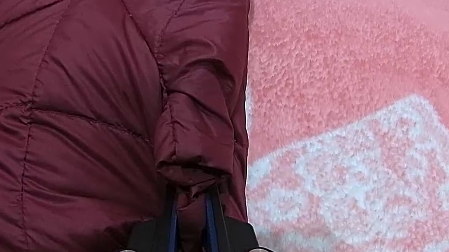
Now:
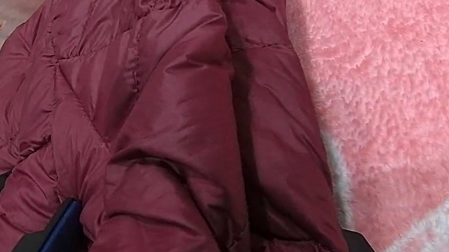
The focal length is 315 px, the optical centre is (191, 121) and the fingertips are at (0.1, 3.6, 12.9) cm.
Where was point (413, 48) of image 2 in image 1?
[318, 48]
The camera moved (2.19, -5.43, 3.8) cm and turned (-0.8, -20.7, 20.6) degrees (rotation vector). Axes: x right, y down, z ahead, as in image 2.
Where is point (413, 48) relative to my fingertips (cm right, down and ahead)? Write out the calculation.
Same point in image 1: (318, 48)
Lens distortion: large, but it mostly cancels out here
With the camera's turn undone = (318, 48) rotated by (0.8, 20.7, -20.6) degrees = (431, -47)
Disparity in y = -47 - 48 = -95 px
Pixels from centre = -47 - 121 = -168 px
Depth = (focal length * move down - pixels from centre * move ahead) / disparity = (315 * (-5.43) - (-168) * 3.8) / (-95) = (-1710.45 - (-638.4)) / (-95) = -1072.05 / (-95) = 11.3 cm
Right of the camera: about 10.1 cm
Down from the camera: about -3.3 cm
From the fingertips = (right, down, depth) - fingertips = (10.1, -3.3, 11.3) - (0.1, 3.6, 12.9) = (10.0, -6.9, -1.6) cm
Is that point where the fingertips would close? no
